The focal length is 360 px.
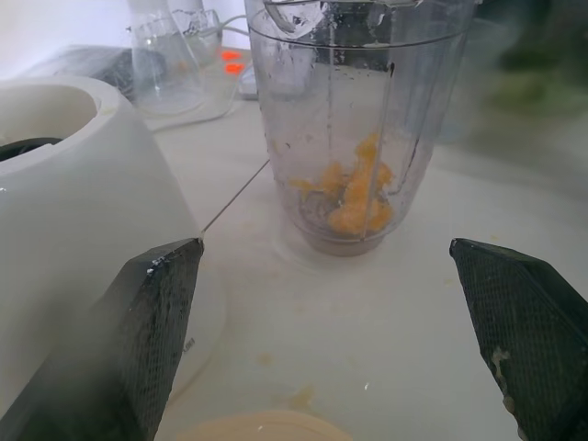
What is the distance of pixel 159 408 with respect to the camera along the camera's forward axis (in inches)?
2.77

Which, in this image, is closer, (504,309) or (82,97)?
(504,309)

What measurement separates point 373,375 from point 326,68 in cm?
16.7

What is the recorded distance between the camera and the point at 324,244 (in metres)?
0.269

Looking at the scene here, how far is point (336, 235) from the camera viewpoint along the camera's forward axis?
10.05 inches

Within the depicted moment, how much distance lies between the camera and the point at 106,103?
0.490ft

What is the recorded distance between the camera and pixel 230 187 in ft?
1.171

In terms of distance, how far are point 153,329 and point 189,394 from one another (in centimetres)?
15.9

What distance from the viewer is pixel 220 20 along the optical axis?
25.32 inches

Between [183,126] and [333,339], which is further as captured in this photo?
[183,126]

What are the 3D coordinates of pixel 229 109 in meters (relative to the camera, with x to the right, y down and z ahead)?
(-0.086, -0.153, 0.488)

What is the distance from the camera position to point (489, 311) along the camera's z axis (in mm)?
82

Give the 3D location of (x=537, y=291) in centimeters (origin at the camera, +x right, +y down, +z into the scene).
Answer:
(4.6, 1.3, 6.7)

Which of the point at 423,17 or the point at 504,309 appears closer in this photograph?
the point at 504,309

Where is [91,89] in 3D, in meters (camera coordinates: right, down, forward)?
(-0.094, -0.062, 0.167)

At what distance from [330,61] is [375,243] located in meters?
0.142

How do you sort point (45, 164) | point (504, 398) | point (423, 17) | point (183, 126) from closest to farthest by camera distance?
point (504, 398) → point (45, 164) → point (423, 17) → point (183, 126)

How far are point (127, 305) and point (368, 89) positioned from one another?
152 millimetres

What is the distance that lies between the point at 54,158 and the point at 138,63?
42.9 cm

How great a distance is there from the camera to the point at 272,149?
9.39 inches

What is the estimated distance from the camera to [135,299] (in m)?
0.063

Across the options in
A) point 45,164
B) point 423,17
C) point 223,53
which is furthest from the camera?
point 223,53

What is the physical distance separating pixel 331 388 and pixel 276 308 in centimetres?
6.6
